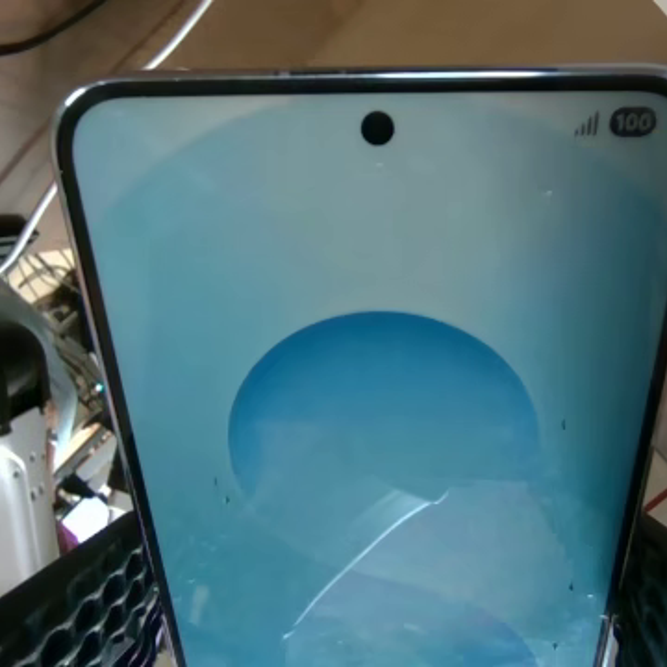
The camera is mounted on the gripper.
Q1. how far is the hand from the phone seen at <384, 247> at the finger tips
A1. 50 millimetres

